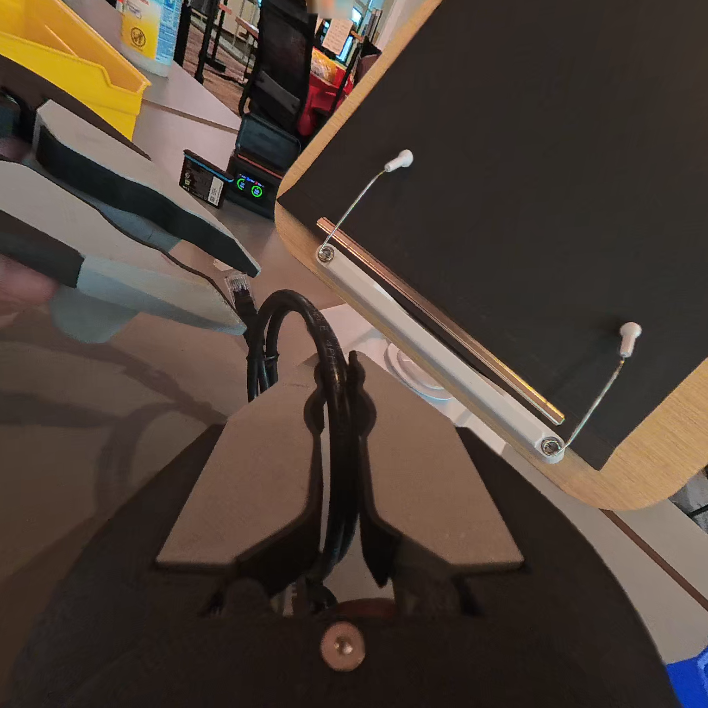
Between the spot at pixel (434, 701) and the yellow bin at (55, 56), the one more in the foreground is the spot at pixel (434, 701).
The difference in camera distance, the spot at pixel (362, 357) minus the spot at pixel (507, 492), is five centimetres.
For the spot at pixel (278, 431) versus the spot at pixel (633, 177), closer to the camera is the spot at pixel (278, 431).
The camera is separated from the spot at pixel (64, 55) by twenty-six centimetres.
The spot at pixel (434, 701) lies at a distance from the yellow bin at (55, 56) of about thirty-eight centimetres.
